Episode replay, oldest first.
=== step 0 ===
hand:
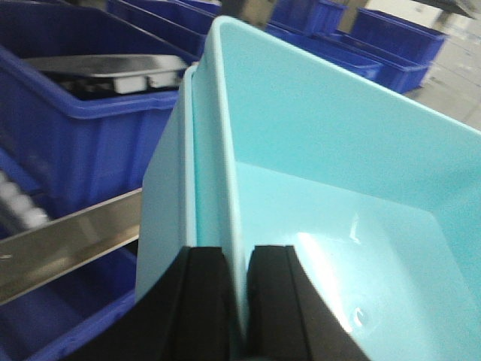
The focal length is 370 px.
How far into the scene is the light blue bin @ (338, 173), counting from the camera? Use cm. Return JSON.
{"result_cm": 29.9}
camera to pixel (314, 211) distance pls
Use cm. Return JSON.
{"result_cm": 28.0}
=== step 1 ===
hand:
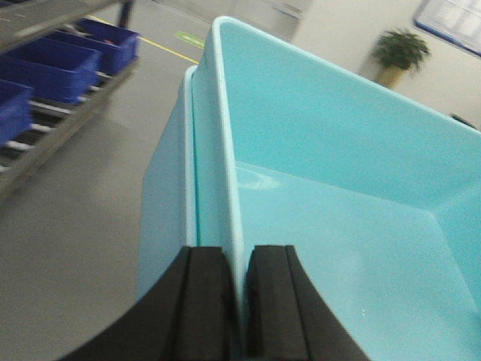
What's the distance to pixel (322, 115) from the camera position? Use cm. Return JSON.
{"result_cm": 26.4}
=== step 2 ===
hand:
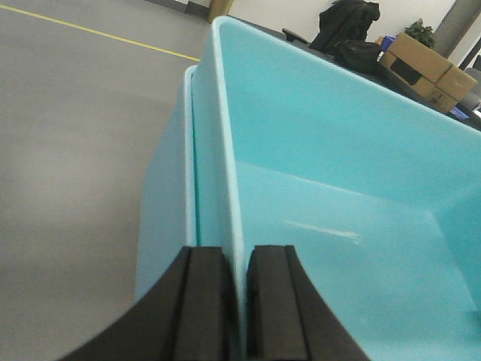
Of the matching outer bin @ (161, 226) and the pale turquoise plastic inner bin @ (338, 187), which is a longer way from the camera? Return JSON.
{"result": "pale turquoise plastic inner bin"}
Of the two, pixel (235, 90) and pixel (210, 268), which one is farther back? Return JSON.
{"result": "pixel (235, 90)"}
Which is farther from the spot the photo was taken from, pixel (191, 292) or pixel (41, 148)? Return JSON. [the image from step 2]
{"result": "pixel (41, 148)"}
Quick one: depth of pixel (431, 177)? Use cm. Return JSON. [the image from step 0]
{"result_cm": 32.2}
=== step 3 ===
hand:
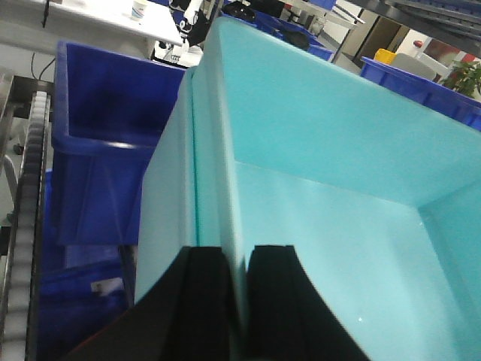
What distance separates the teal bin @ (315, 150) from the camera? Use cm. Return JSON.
{"result_cm": 29.9}
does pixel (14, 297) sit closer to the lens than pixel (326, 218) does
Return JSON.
{"result": false}
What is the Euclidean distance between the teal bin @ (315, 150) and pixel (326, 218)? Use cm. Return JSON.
{"result_cm": 5.4}
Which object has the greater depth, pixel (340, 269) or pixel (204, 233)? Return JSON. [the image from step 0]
{"result": "pixel (340, 269)"}
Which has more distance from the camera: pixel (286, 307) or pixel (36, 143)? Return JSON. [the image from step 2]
{"result": "pixel (36, 143)"}
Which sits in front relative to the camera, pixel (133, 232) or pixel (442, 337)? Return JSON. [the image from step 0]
{"result": "pixel (442, 337)"}
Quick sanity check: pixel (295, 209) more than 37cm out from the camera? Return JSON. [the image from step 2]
{"result": false}
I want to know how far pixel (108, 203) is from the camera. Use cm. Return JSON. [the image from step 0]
{"result_cm": 52.8}
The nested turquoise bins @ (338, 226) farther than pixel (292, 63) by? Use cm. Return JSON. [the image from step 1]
{"result_cm": 6.8}
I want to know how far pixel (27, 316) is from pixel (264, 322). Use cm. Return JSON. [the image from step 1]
{"result_cm": 126.6}
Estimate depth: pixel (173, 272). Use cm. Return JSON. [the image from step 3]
{"result_cm": 9.8}
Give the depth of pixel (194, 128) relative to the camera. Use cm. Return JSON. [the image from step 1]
{"result_cm": 17.6}
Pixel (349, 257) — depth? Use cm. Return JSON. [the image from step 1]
{"result_cm": 28.5}
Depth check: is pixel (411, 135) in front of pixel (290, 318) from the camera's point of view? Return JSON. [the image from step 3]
{"result": false}
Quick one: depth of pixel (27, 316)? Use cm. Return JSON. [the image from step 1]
{"result_cm": 110.8}
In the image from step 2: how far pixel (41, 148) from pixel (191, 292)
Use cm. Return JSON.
{"result_cm": 156.3}
